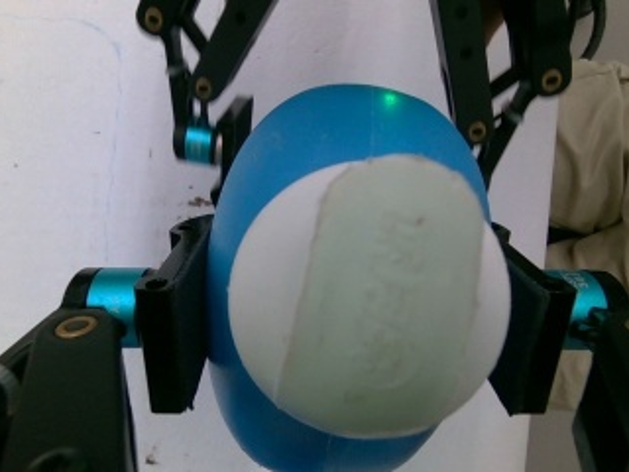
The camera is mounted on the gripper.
Camera-wise, the white cap @ x=368, y=299 or the surface at x=34, y=101, which is closer? white cap @ x=368, y=299
Along the viewing direction, how far away is the surface at x=569, y=223? I need it in inches. Round it. Number only. 19
How far off is the surface at x=258, y=235 from whoever took this picture? I need it in inches. Round it. Number only. 3
Which lies at a shorter distance from the camera: the surface at x=586, y=95 or the surface at x=409, y=295? surface at x=409, y=295
Which has the larger distance to the camera, the surface at x=368, y=288 or the surface at x=561, y=107? surface at x=561, y=107
